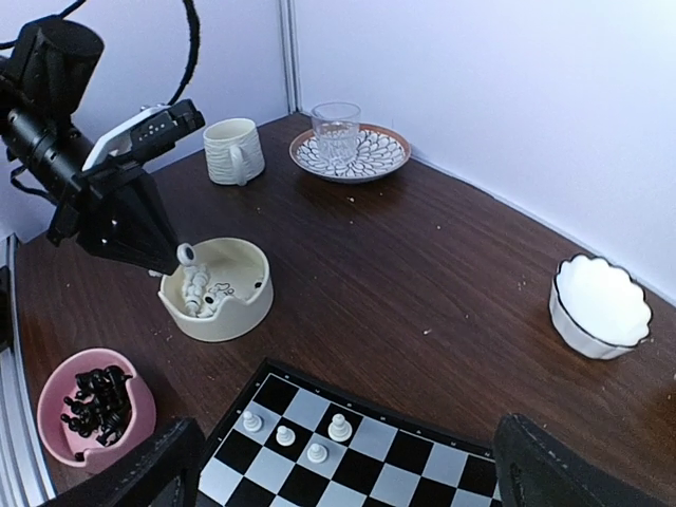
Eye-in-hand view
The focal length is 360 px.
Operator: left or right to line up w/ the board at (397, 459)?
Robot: right
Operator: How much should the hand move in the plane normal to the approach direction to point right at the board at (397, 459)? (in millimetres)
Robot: 42 to the right, 170 down
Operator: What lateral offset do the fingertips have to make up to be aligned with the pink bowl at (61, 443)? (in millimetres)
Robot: 278 to the left
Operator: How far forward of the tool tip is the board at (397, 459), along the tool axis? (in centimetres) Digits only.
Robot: 10.3
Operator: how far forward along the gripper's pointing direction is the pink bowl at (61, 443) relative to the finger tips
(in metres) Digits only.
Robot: 0.081
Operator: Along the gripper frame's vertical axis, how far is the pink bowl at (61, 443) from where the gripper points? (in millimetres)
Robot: 182 down
